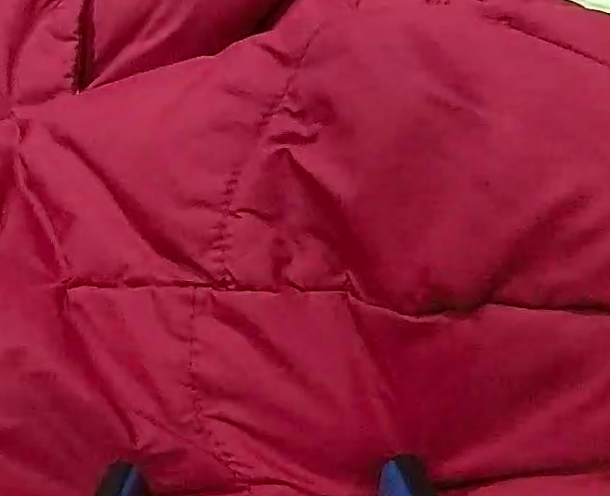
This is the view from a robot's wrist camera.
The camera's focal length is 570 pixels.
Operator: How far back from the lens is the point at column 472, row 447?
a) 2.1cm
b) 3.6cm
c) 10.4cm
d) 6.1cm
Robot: c
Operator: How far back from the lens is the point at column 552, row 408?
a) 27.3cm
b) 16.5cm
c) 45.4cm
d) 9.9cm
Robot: d
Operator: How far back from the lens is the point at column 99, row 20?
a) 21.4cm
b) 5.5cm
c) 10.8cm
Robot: a
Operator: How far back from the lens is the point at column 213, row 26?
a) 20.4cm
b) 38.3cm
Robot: a
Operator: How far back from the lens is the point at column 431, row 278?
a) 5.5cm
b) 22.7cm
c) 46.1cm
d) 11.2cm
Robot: d
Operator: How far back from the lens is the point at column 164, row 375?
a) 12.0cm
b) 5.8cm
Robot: a
